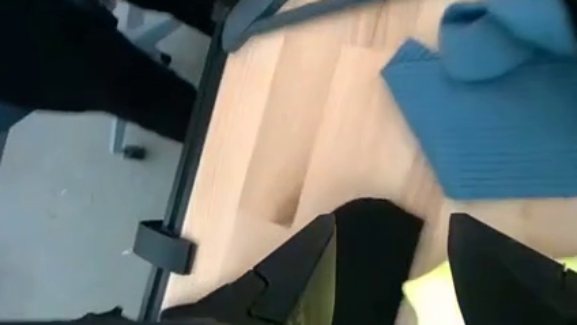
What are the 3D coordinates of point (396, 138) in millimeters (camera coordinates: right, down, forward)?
(69, -15, 271)

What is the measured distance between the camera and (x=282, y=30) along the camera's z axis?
1.048 ft

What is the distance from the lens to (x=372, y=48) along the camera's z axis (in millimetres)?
283

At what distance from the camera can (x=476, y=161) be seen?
9.31 inches

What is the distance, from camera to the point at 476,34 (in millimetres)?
219

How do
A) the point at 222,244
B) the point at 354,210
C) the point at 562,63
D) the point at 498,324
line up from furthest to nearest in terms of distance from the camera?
the point at 222,244
the point at 354,210
the point at 562,63
the point at 498,324

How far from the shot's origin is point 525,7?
0.196 meters

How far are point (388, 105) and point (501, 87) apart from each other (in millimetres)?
71

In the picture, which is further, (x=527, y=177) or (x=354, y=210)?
(x=354, y=210)

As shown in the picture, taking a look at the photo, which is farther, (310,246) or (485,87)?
(485,87)

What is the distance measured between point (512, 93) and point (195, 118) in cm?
23.4

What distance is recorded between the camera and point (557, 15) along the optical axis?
0.189 meters

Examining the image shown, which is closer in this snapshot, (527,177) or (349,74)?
(527,177)

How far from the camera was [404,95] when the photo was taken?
0.259m

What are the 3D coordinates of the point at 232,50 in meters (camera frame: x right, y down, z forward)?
(-0.041, -0.084, 0.338)

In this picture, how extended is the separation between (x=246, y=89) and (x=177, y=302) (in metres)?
0.174

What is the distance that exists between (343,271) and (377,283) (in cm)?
2.2

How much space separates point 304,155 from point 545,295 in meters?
0.247

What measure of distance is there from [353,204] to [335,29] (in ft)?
0.395

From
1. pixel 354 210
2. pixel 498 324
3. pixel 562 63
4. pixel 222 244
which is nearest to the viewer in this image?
pixel 498 324

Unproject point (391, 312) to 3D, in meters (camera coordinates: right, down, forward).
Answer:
(0.063, 0.092, 0.263)

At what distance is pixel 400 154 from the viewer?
0.885 ft

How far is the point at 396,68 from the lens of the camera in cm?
26.1
